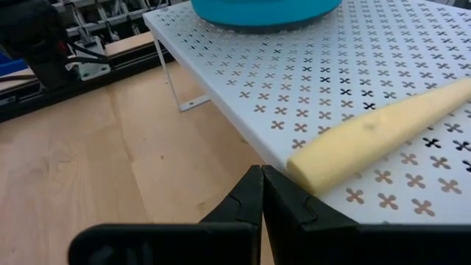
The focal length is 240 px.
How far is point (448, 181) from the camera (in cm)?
9.1
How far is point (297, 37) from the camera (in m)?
0.188
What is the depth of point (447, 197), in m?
0.086
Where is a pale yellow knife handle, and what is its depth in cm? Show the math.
Pixel: (357, 142)
Edge pixels: (371, 111), (394, 149)
Size in pixels = √((394 - 371)² + (149 - 111)²) = 44 px
Actual size ≈ 1.9 cm
Depth = focal length · actual size / size in pixels = 240 · 1.9 / 44 = 10.4 cm
